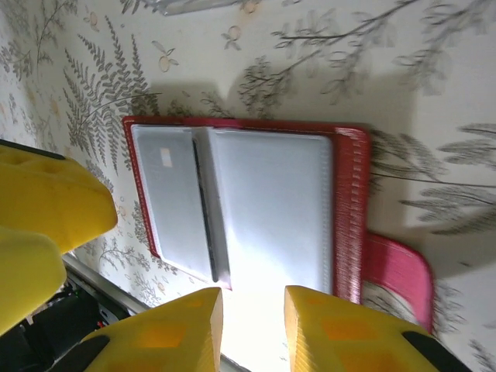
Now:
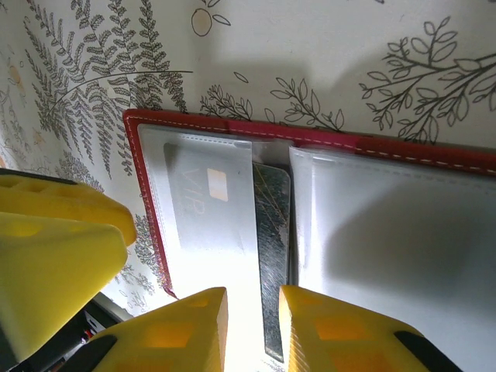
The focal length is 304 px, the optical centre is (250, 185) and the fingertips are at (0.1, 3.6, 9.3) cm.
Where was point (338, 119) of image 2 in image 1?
[232, 112]
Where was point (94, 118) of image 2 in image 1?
[106, 131]
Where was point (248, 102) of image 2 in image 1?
[190, 108]
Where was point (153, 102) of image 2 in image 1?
[142, 114]
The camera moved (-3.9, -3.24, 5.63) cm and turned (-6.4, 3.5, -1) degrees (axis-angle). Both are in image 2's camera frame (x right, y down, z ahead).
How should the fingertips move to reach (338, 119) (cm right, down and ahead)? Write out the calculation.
Same point in image 1: (232, 112)
Lens distortion: small
Without the rotation = (232, 112) rotated by (6.4, -3.5, 1) degrees = (214, 74)
Disparity in x = 214 - 338 = -124 px
Pixels from centre = 214 - 250 = -36 px
Depth = (focal length × move right - pixels from centre × move ahead) / disparity = (304 × (-3.9) - (-36) × 5.63) / (-124) = (-1185.6 - (-202.68)) / (-124) = -982.92 / (-124) = 7.9 cm
Right of the camera = (x - centre x) × depth / focal length = (338 - 250) × 7.9 / 304 = 2.3 cm
Down from the camera = (y - centre y) × depth / focal length = (119 - 185) × 7.9 / 304 = -1.7 cm
From the fingertips = (right, down, depth) - fingertips = (2.3, -1.7, 7.9) - (0.1, 3.6, 9.3) = (2.2, -5.3, -1.4) cm
Between the fingers? no
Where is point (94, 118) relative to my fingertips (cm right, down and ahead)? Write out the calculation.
Same point in image 1: (106, 131)
Lens distortion: small
Without the rotation = (106, 131) rotated by (6.4, -3.5, 1) degrees = (79, 90)
Disparity in y = 90 - 118 = -28 px
Pixels from centre = 90 - 185 = -95 px
Depth = (focal length × move down - pixels from centre × move ahead) / disparity = (304 × (-3.24) - (-95) × 5.63) / (-28) = (-984.96 - (-534.85)) / (-28) = -450.11 / (-28) = 16.1 cm
Right of the camera = (x - centre x) × depth / focal length = (94 - 250) × 16.1 / 304 = -8.3 cm
Down from the camera = (y - centre y) × depth / focal length = (118 - 185) × 16.1 / 304 = -3.5 cm
From the fingertips = (right, down, depth) - fingertips = (-8.3, -3.5, 16.1) - (0.1, 3.6, 9.3) = (-8.4, -7.1, 6.8) cm
Between the fingers? no
